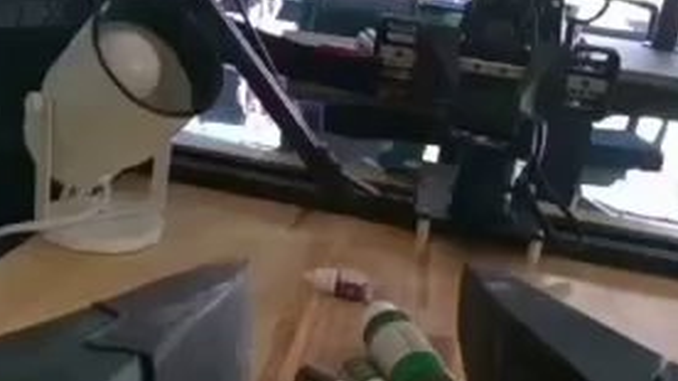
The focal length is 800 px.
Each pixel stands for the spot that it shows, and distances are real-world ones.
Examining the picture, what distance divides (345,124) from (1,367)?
105.4cm

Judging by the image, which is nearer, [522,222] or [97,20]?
[97,20]

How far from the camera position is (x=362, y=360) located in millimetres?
501

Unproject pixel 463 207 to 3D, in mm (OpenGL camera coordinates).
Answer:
(120, -16, -787)

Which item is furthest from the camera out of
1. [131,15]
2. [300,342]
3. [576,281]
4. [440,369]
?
[576,281]

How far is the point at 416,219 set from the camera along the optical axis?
0.796 meters

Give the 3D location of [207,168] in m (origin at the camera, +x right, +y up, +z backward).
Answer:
(-0.138, 0.024, -0.827)

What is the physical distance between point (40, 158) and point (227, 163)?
0.279 meters

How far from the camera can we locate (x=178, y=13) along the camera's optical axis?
24.82 inches

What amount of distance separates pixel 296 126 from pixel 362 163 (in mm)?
152

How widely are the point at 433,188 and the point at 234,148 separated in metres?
0.224

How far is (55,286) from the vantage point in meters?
0.553

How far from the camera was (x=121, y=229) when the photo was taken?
2.118 feet

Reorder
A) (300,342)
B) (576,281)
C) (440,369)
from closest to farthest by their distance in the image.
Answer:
1. (440,369)
2. (300,342)
3. (576,281)

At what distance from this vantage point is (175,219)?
71.0 centimetres

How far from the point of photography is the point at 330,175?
805 mm

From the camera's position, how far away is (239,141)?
91.9 cm

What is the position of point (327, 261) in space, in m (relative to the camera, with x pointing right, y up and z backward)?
(-0.010, -0.060, -0.682)

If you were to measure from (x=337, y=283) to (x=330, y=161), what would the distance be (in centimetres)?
20.8

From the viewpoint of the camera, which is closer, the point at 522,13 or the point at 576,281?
the point at 522,13

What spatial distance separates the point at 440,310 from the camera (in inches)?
24.55

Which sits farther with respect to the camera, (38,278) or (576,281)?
(576,281)

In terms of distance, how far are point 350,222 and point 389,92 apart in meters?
0.181
